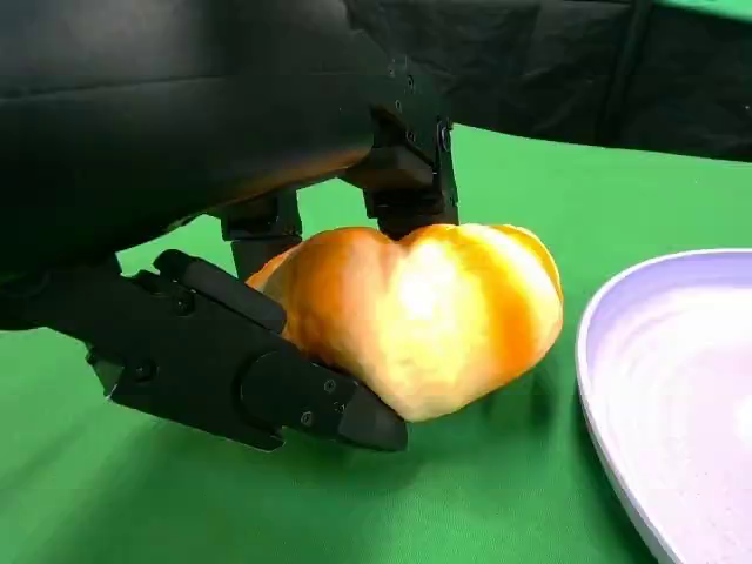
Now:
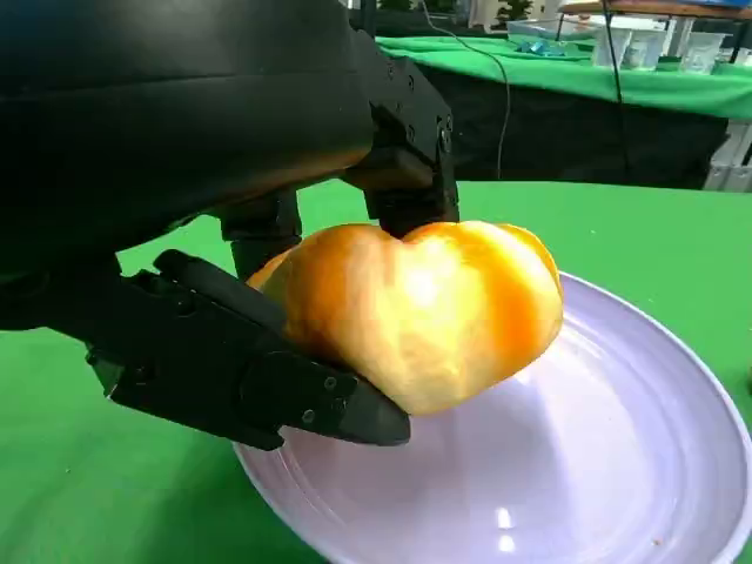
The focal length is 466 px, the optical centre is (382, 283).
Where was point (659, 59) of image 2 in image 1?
out of view
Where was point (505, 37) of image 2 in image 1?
out of view
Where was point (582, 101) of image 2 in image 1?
out of view
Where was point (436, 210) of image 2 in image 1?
on the gripper
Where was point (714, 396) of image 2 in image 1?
out of view
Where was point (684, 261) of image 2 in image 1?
out of view
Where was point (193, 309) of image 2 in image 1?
on the gripper
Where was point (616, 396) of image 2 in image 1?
out of view
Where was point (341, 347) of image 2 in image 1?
moved
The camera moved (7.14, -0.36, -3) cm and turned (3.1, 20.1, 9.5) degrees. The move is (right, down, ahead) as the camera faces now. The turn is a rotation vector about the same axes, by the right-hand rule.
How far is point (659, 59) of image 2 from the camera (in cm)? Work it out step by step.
Same point in image 1: out of view, so can't triangulate
Depth ≈ 80.2 cm
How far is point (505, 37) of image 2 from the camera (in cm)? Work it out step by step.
Same point in image 1: out of view, so can't triangulate
Depth ≈ 103.3 cm
